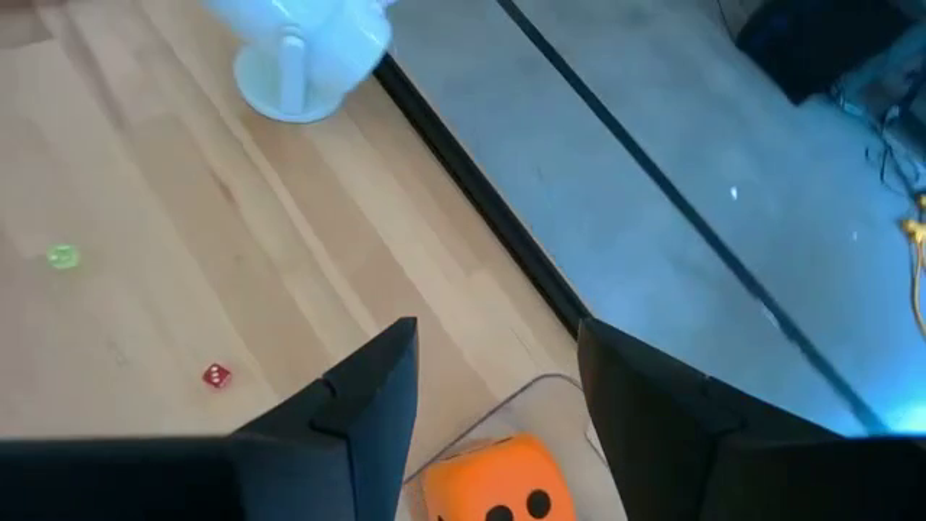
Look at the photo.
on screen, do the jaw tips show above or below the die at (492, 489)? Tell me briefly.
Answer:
The jaw tips appear above the die at (492, 489) in the picture.
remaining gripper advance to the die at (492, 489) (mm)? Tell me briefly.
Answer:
About 131 mm, forward only.
